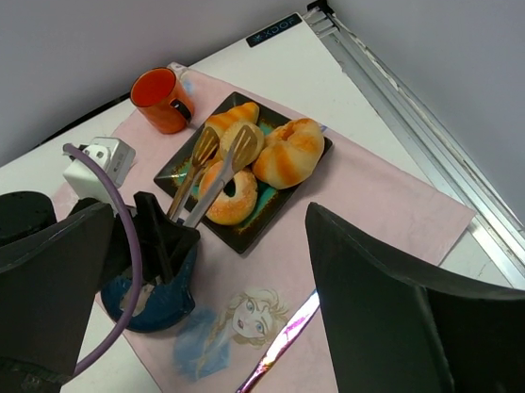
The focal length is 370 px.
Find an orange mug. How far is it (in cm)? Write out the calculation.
Location: (159, 96)
Edge pixels: (144, 74), (181, 129)
Span in the image = sqrt((181 - 144)^2 + (129 - 74)^2) = 66 px
Actual span: about 11.5 cm
Depth = focal length * actual span / span in the image = 370 * 11.5 / 66 = 64.5 cm
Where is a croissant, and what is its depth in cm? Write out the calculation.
Location: (287, 161)
Edge pixels: (273, 187), (307, 118)
Span in the image = sqrt((307 - 273)^2 + (187 - 118)^2) = 77 px
Actual span: about 10.8 cm
Depth = focal length * actual span / span in the image = 370 * 10.8 / 77 = 51.9 cm
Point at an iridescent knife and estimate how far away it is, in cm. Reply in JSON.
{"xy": [302, 318], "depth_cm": 43.9}
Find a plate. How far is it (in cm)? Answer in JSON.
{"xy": [243, 235], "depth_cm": 50.4}
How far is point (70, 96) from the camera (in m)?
0.756
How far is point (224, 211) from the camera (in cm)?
50.0
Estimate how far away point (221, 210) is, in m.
0.500
